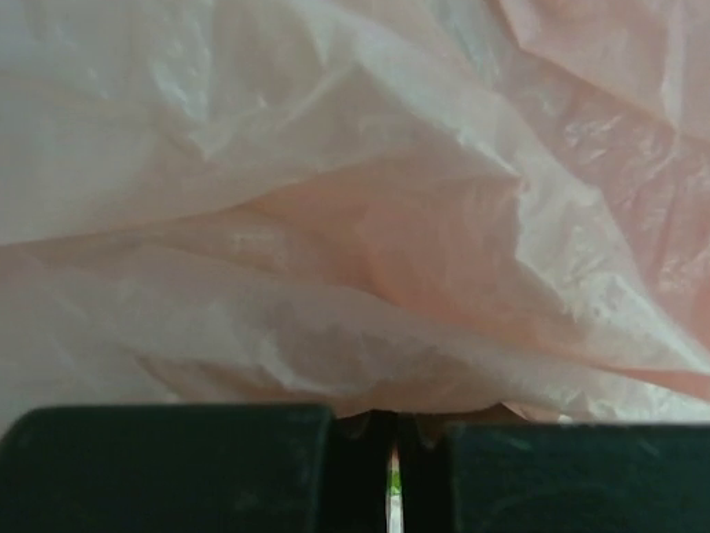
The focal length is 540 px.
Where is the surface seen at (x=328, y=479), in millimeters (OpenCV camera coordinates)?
(-2, 15, 39)

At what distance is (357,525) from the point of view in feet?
0.20

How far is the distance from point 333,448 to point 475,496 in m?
0.01

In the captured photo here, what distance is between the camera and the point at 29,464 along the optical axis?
3.4 centimetres

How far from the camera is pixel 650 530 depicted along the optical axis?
0.097 ft

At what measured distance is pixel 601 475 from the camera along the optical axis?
32 millimetres

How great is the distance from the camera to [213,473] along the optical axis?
0.03 meters

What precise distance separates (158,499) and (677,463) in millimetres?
31

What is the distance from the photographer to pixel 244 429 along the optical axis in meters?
0.04

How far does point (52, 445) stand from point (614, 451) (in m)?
0.04

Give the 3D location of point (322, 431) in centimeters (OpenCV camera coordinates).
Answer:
(-0.2, 1.1, 3.5)

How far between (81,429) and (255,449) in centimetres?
1.1

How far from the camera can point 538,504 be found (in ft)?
0.10

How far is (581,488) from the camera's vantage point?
0.03 metres

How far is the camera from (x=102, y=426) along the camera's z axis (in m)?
0.04

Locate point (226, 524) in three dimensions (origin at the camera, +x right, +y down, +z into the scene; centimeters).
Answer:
(-0.7, 1.5, 3.1)
